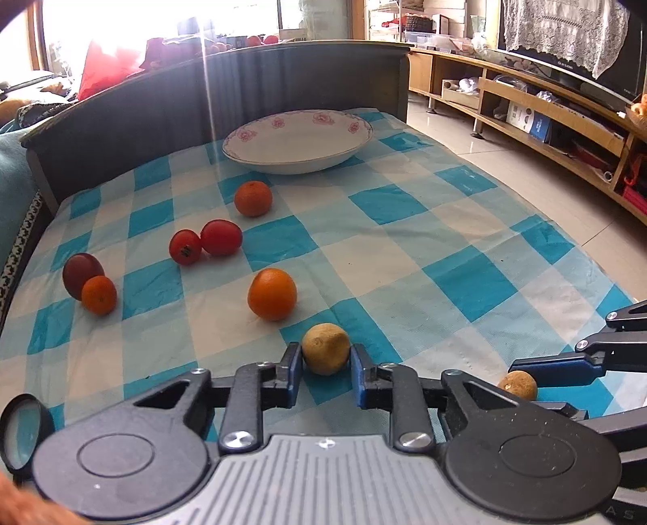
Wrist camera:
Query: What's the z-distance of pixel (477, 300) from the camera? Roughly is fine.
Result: About 19 cm.
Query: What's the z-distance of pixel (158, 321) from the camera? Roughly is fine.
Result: About 19 cm.
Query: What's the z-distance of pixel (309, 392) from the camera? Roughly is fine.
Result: About 15 cm.
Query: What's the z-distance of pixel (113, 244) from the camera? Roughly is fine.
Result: About 25 cm.
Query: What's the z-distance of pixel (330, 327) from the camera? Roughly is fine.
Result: About 15 cm.
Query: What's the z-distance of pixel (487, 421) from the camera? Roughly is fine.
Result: About 6 cm.
